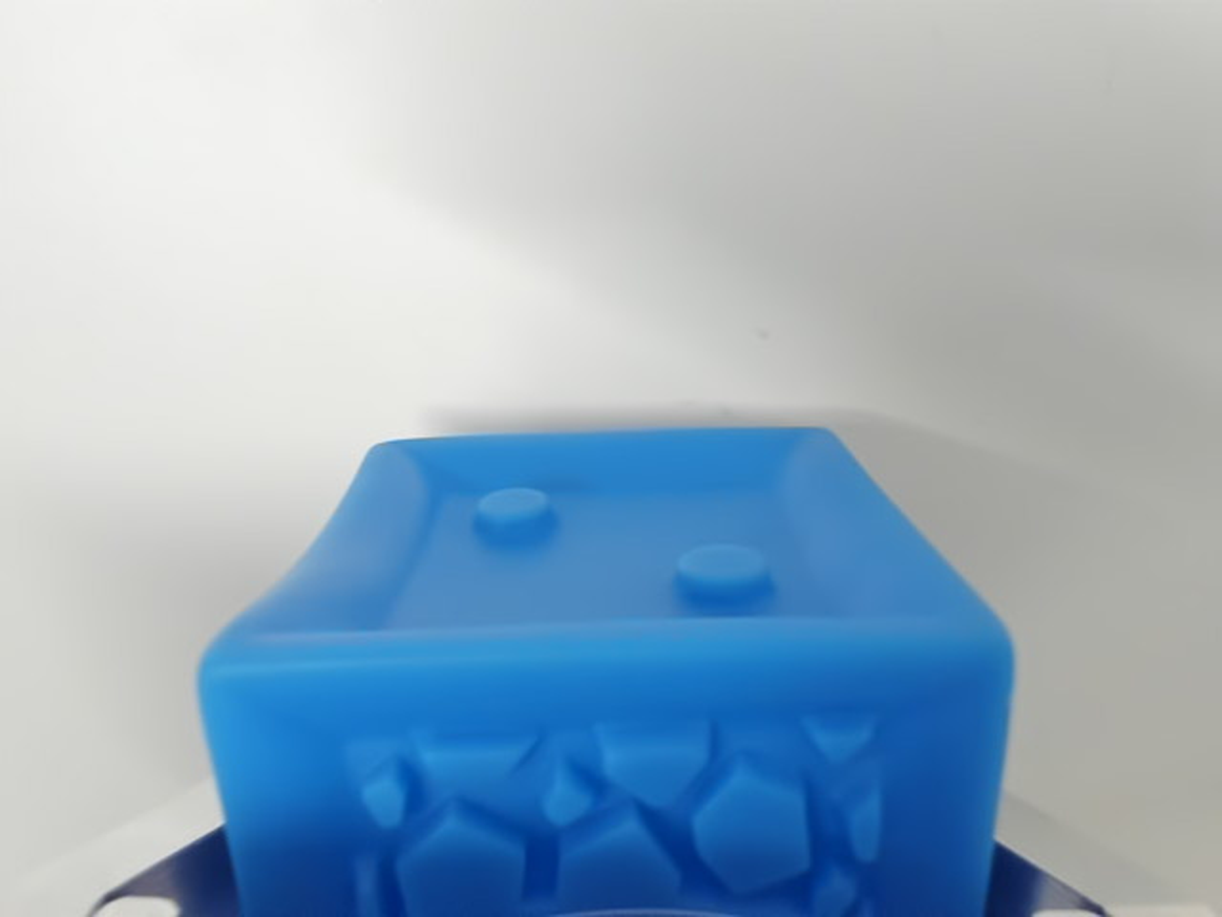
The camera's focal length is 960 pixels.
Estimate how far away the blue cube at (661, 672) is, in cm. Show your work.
Actual span ≈ 5.7 cm
Edge pixels: (201, 672), (1011, 672)
Apparent span = 1011 − 201 = 810 px
Depth = focal length × actual span ÷ apparent span = 960 × 5.7 ÷ 810 = 6.8 cm
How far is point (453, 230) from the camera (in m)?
0.119
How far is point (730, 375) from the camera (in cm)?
12.4
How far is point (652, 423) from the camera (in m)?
0.126
